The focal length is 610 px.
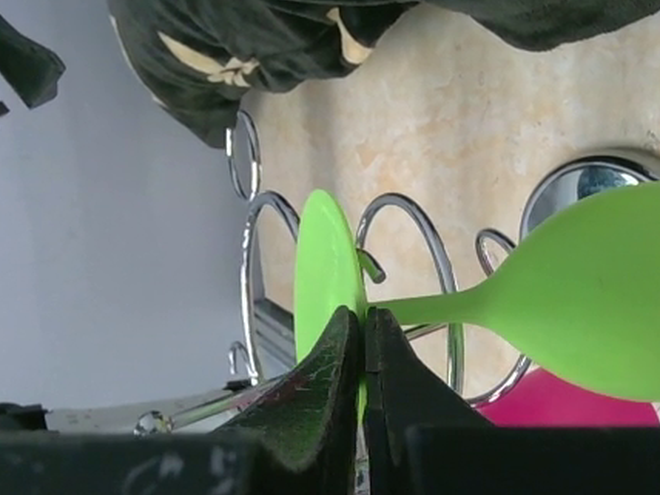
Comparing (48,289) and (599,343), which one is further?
(48,289)

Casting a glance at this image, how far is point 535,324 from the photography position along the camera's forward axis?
179mm

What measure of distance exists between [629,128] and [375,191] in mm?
304

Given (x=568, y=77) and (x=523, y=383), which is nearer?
(x=523, y=383)

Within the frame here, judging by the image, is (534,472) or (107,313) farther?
(107,313)

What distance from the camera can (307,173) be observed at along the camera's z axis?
2.484 feet

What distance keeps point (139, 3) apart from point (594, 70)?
0.412 metres

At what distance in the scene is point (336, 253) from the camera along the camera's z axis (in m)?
0.164

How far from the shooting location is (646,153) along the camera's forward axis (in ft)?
1.155

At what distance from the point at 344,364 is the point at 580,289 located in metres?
0.102

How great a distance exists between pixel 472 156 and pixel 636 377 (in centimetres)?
34.1

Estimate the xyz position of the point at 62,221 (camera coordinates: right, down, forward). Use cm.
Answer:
(-36.7, -3.7, 86.5)

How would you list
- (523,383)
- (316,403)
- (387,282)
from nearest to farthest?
(316,403), (523,383), (387,282)

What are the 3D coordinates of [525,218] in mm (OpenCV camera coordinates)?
(143, -21, 431)

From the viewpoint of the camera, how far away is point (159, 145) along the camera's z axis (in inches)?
35.48

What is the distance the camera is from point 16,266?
850 millimetres

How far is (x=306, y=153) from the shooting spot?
29.56 inches

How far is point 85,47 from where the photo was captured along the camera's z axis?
830 mm

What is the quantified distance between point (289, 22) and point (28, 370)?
67.6cm

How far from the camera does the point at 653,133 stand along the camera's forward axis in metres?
0.347

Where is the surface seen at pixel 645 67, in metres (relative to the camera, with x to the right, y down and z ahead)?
(0.189, -0.108, 0.343)

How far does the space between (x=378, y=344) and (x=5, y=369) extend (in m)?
0.897

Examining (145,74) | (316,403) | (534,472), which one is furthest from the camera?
(145,74)
